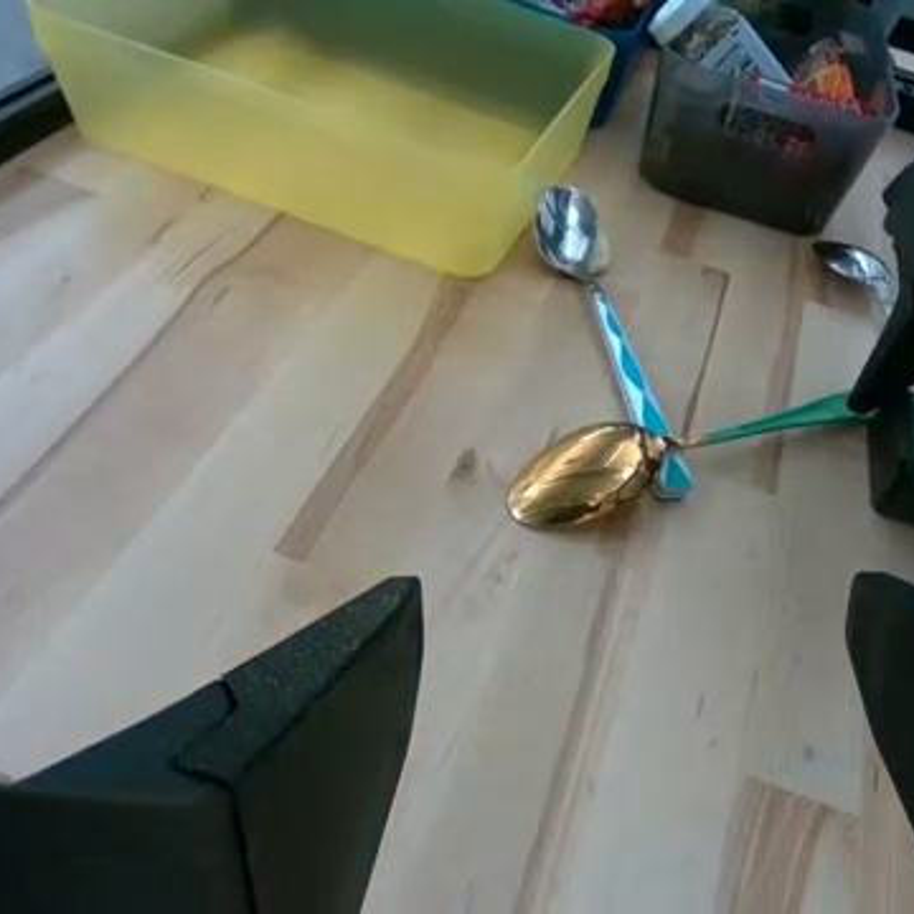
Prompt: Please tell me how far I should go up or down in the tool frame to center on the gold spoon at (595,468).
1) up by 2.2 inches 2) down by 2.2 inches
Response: 2

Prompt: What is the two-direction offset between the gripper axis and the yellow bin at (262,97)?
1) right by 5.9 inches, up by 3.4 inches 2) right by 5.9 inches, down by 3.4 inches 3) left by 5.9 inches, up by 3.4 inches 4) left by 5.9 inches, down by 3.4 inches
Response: 3

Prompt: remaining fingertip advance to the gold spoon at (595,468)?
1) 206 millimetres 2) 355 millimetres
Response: 1

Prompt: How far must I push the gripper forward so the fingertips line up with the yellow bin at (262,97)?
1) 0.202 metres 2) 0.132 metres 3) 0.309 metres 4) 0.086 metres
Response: 3

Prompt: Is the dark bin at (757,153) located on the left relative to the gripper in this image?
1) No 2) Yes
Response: 1

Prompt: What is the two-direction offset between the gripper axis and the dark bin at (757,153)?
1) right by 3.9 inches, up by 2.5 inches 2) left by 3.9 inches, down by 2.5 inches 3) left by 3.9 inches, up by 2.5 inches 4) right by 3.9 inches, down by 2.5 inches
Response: 1

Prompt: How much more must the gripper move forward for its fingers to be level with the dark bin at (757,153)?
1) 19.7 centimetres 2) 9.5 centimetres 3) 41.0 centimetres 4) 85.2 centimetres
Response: 3

